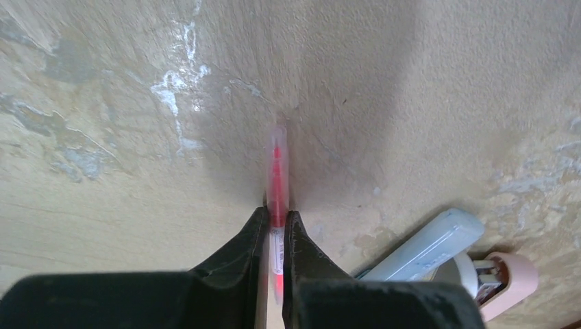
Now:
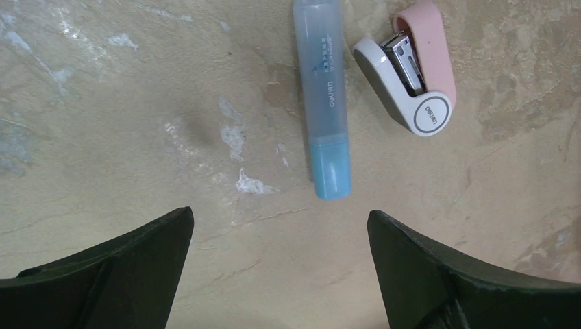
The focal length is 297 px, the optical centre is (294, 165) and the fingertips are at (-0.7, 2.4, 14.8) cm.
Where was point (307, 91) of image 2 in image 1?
[394, 263]
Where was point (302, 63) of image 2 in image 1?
[410, 247]
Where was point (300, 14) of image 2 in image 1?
[445, 229]
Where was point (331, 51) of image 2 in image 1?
[440, 261]
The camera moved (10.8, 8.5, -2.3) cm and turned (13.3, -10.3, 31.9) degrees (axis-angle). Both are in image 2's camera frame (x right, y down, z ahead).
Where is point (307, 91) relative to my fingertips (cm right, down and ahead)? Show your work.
Same point in image 1: (394, 263)
Lens distortion: small
Without the rotation = (394, 263) rotated by (-13.3, 10.3, -31.9) degrees = (535, 257)
Parallax in x = 535 - 307 = 228 px
Pixels from centre = 535 - 294 = 241 px
Depth = (focal length · move right - pixels from centre · move ahead) / parallax = (297 · 10.8 - 241 · (-2.3)) / 228 = (3207.6 - (-554.3)) / 228 = 3761.9 / 228 = 16.5 cm
Right of the camera = (x - centre x) · depth / focal length = (307 - 294) · 16.5 / 297 = 0.7 cm
Down from the camera = (y - centre y) · depth / focal length = (91 - 165) · 16.5 / 297 = -4.1 cm
From the fingertips = (right, down, depth) - fingertips = (0.7, -4.1, 16.5) - (-0.7, 2.4, 14.8) = (1.4, -6.5, 1.7) cm
Is that point where the fingertips would close? no
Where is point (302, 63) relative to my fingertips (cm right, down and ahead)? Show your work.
Same point in image 1: (410, 247)
Lens distortion: small
Without the rotation = (410, 247) rotated by (-13.3, 10.3, -31.9) degrees = (539, 230)
Parallax in x = 539 - 302 = 237 px
Pixels from centre = 539 - 294 = 245 px
Depth = (focal length · move right - pixels from centre · move ahead) / parallax = (297 · 10.8 - 245 · (-2.3)) / 237 = (3207.6 - (-563.5)) / 237 = 3771.1 / 237 = 15.9 cm
Right of the camera = (x - centre x) · depth / focal length = (302 - 294) · 15.9 / 297 = 0.4 cm
Down from the camera = (y - centre y) · depth / focal length = (63 - 165) · 15.9 / 297 = -5.5 cm
From the fingertips = (right, down, depth) - fingertips = (0.4, -5.5, 15.9) - (-0.7, 2.4, 14.8) = (1.1, -7.9, 1.1) cm
Is that point where the fingertips would close? no
